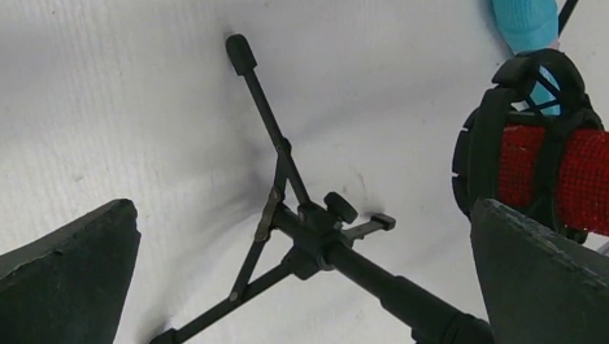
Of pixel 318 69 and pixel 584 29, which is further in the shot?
pixel 584 29

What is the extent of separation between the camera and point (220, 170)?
1.111 ft

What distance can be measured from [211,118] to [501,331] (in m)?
0.230

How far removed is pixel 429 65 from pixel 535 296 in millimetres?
329

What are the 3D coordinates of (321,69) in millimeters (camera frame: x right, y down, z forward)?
(11, -66, 359)

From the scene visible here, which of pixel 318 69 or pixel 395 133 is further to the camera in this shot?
pixel 395 133

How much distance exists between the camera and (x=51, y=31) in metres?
0.260

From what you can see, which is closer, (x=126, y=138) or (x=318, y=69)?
(x=126, y=138)

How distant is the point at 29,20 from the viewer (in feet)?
0.833

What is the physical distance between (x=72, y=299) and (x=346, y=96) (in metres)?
0.289

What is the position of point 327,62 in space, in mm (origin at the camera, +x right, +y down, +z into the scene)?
(15, -70, 361)

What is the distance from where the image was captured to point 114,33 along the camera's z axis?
277mm

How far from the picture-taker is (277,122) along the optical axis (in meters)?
0.352

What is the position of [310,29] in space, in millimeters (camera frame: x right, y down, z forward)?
(4, -89, 346)

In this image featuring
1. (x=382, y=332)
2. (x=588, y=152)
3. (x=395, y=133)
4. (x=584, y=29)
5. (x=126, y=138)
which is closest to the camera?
(x=588, y=152)

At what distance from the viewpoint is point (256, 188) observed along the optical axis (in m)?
0.359

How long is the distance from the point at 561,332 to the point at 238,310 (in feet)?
0.999

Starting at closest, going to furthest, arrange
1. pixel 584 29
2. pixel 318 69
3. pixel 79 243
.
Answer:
pixel 79 243 → pixel 318 69 → pixel 584 29

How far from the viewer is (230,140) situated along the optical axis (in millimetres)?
337

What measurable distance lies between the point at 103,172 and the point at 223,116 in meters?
0.074

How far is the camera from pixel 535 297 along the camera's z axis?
10.8cm

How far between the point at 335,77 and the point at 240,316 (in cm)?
17.1

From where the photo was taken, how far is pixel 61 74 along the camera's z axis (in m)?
0.270
